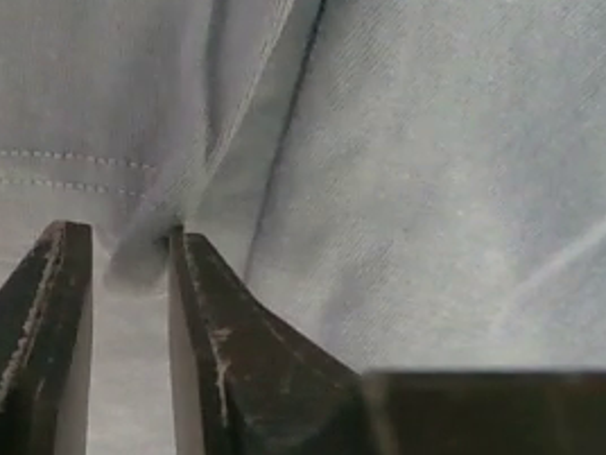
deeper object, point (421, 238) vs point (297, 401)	point (421, 238)
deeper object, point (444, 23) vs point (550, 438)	point (444, 23)
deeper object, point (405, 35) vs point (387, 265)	point (387, 265)
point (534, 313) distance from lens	167 millimeters
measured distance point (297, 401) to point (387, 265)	90 millimeters
